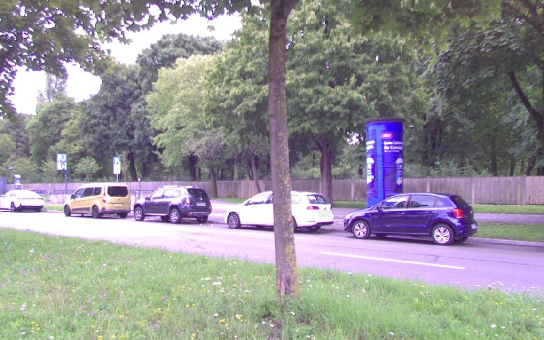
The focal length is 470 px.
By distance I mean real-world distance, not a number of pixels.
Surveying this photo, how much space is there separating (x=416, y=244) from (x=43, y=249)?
955 centimetres

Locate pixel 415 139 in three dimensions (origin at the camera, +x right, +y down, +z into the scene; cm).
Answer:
(1134, -230, 3739)

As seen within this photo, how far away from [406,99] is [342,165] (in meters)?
38.1

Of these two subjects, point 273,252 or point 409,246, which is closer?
point 273,252

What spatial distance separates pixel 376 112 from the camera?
21.7 m

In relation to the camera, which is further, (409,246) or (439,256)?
(409,246)

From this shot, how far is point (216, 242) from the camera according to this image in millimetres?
13007

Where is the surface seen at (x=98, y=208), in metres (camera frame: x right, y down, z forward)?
(-8.89, 1.89, 23.80)

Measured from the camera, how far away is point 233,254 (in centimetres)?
1039

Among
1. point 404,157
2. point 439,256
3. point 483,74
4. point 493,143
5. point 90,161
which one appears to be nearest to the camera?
point 439,256

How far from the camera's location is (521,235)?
14.2 metres

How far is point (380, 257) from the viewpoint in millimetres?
10303

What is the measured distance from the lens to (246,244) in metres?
12.4

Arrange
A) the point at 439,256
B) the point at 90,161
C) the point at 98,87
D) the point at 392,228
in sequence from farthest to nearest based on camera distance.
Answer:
the point at 90,161, the point at 98,87, the point at 392,228, the point at 439,256

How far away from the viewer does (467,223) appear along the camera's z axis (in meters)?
12.9

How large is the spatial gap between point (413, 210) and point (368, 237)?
5.31 feet

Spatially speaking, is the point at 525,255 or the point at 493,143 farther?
the point at 493,143

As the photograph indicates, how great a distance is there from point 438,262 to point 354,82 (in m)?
12.9

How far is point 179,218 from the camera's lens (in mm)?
20335

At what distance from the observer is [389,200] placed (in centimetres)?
1425

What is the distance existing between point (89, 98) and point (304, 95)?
48676 millimetres

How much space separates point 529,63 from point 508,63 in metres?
1.14

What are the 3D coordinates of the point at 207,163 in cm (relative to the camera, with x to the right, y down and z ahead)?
(-575, -58, 4154)
